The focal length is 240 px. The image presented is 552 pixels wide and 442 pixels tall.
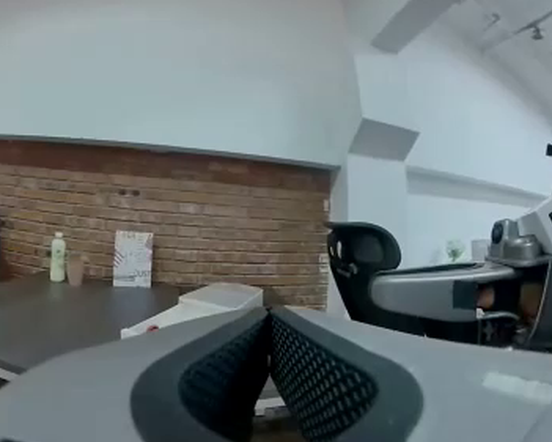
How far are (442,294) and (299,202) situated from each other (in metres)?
1.210

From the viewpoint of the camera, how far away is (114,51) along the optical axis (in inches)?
36.65

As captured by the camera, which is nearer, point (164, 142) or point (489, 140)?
point (164, 142)

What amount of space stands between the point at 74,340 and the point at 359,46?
1749 millimetres

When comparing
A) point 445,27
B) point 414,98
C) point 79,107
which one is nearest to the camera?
point 79,107

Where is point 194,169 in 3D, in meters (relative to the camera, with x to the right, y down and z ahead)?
(-0.434, -0.268, 1.194)

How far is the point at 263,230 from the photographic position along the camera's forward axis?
128.8 centimetres

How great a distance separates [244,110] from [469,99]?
2.094 m

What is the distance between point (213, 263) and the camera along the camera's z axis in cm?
121.8

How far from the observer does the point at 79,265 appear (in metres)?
0.907

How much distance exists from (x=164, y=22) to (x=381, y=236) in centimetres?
154.0

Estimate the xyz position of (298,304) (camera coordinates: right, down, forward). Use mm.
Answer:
(124, 475, 1335)

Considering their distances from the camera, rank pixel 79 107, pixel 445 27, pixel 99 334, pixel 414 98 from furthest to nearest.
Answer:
pixel 445 27, pixel 414 98, pixel 79 107, pixel 99 334

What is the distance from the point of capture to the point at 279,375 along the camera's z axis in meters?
0.102

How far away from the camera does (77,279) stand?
894 mm

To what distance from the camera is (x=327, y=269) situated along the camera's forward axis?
4.546ft

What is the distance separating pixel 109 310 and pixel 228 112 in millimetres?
1009

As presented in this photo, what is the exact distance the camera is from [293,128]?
119.1 centimetres

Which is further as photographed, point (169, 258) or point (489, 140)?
point (489, 140)

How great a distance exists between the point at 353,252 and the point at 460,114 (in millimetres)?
1836

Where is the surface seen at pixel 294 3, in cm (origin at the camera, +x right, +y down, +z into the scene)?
(13.7, -147.0, 122.0)

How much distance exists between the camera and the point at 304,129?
3.962 ft
